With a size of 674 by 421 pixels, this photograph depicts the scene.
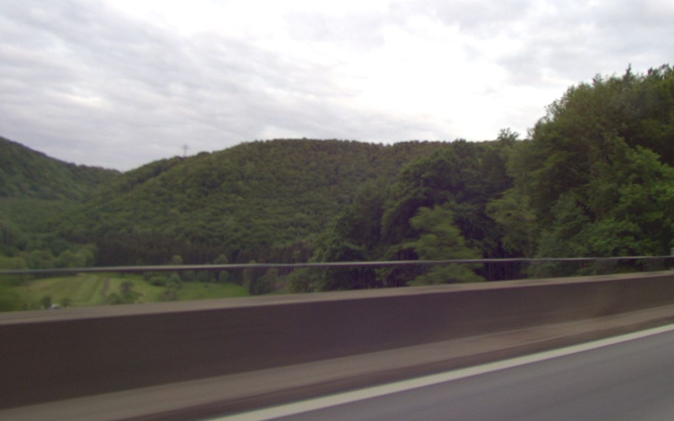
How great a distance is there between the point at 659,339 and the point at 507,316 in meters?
2.62

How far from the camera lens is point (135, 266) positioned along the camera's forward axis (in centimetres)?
570

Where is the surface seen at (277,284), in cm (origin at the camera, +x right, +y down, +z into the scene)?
(-66, 82, 659)

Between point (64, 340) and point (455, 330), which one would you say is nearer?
point (64, 340)

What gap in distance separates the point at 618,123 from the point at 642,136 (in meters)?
4.71

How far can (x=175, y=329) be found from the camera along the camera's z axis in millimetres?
5725

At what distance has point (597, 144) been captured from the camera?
63.7 meters

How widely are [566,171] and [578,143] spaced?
438 cm

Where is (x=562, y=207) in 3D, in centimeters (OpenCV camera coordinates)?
(2372, -34, 5868)

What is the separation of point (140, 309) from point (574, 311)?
25.1 feet

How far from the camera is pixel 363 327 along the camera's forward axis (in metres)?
7.08

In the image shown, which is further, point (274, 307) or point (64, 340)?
point (274, 307)

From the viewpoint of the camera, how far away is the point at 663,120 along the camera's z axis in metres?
59.6

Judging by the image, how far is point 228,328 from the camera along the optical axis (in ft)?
19.8

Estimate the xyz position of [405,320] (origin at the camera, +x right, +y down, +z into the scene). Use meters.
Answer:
(0.91, 1.41, 7.50)

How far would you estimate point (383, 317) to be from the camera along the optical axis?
7.28 metres

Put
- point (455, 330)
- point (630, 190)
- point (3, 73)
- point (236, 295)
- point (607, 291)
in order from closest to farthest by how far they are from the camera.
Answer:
1. point (3, 73)
2. point (236, 295)
3. point (455, 330)
4. point (607, 291)
5. point (630, 190)

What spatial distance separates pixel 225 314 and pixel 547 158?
64.3 metres

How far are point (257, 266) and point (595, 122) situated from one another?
2332 inches

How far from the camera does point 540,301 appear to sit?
9.39m

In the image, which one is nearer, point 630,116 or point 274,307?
point 274,307

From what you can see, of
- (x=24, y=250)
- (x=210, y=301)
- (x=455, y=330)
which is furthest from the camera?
(x=455, y=330)

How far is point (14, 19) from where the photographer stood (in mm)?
1594
